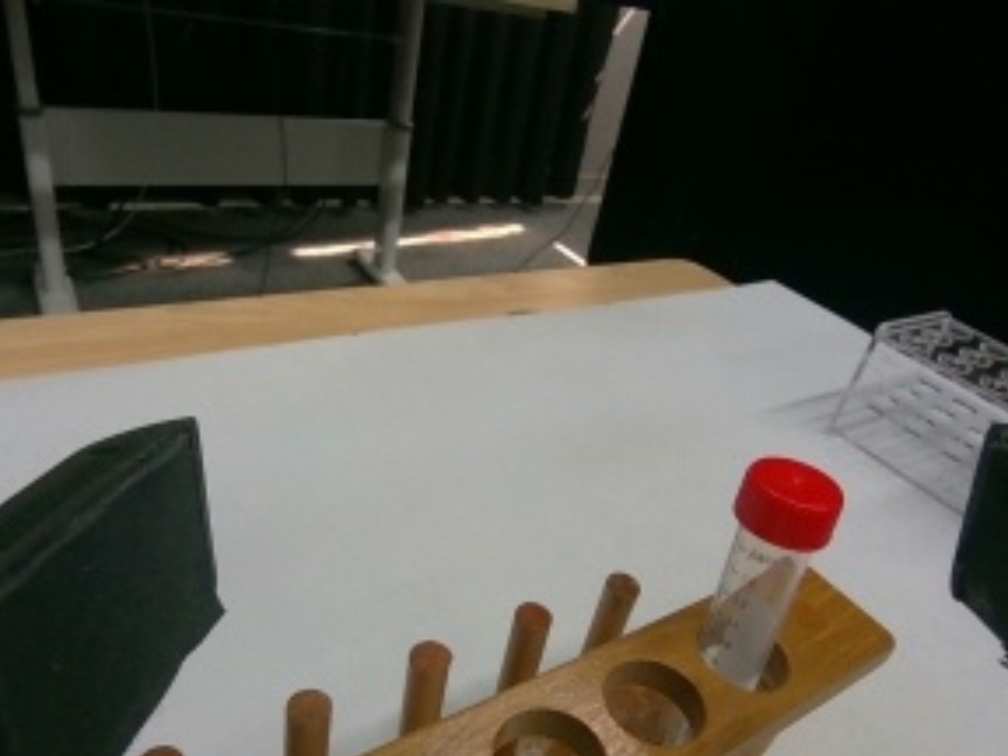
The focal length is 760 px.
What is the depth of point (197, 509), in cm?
7.8
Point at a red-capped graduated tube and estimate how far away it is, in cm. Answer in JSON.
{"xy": [792, 498], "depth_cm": 15.6}
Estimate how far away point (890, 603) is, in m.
0.34
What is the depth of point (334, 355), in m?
0.42
